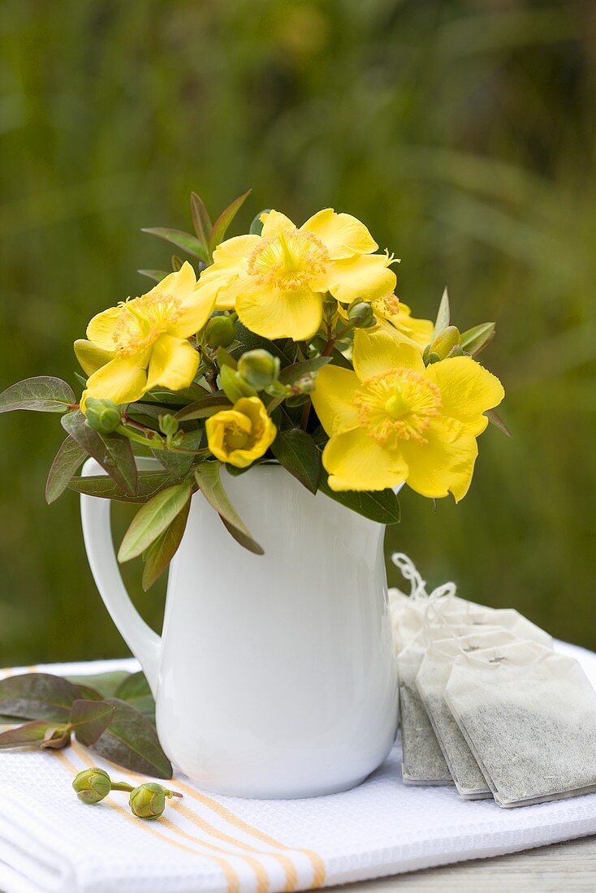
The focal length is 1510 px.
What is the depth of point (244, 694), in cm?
46.5
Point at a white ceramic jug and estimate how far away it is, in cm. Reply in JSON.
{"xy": [264, 641], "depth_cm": 46.4}
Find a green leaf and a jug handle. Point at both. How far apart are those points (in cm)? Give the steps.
Green leaf: at (117, 492), depth ~ 45.9 cm
Jug handle: at (114, 579), depth ~ 51.1 cm
Gap across the image ~ 3.2 cm
Depth gap = 51.1 - 45.9 = 5.2 cm
Distance = sqrt(gap across the image**2 + depth gap**2) = sqrt(3.2**2 + 5.2**2) = 6.1 cm
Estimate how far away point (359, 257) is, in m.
0.453
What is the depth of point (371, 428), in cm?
44.0
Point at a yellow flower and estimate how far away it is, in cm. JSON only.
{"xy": [296, 273], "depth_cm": 44.2}
